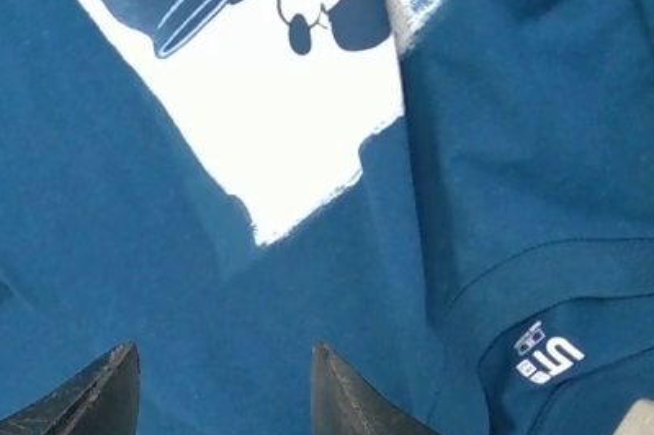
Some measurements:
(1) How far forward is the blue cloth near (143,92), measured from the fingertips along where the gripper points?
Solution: Ignoring sideways offset, the blue cloth near (143,92) is ahead of the fingertips along the approach axis by 15.9 centimeters.
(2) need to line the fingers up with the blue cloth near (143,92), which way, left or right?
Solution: With the gripper as reference, the blue cloth near (143,92) sits to the left.
